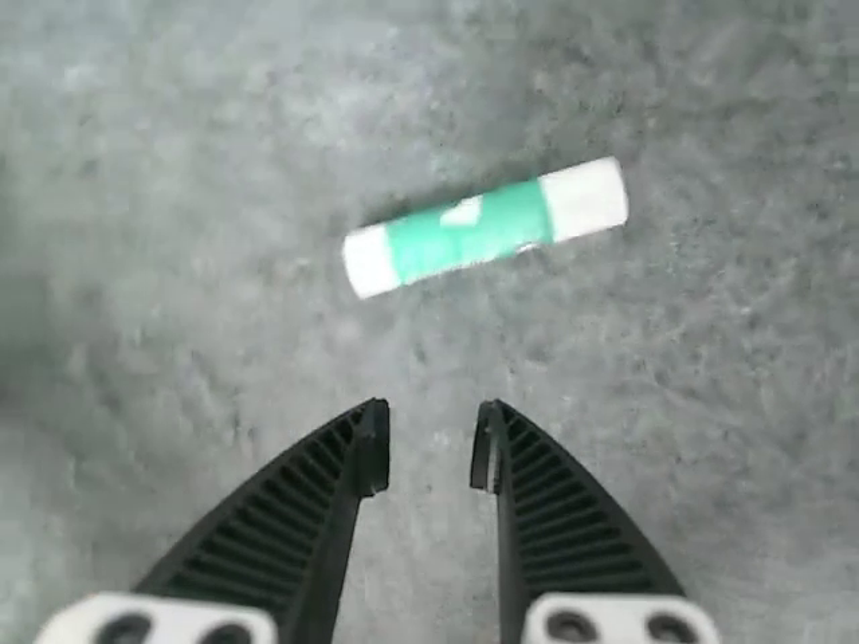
Is the green-and-white glue stick at pixel (x=483, y=226) more than 3.1 centimeters wide, edge to edge? (yes/no) no
Determine the length of the green-and-white glue stick at pixel (x=483, y=226). Round it. 8 centimeters
